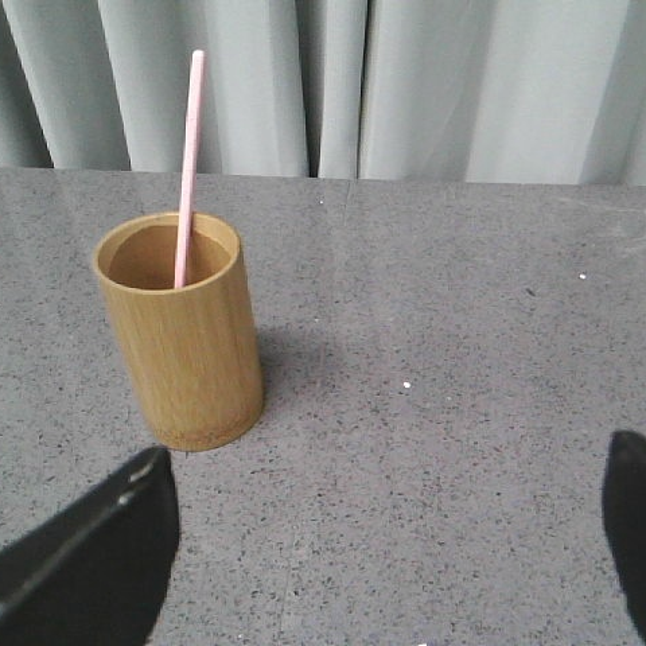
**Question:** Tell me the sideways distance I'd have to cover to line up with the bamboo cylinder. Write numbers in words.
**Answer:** Left by four inches.

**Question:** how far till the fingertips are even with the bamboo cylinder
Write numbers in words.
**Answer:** Nine inches.

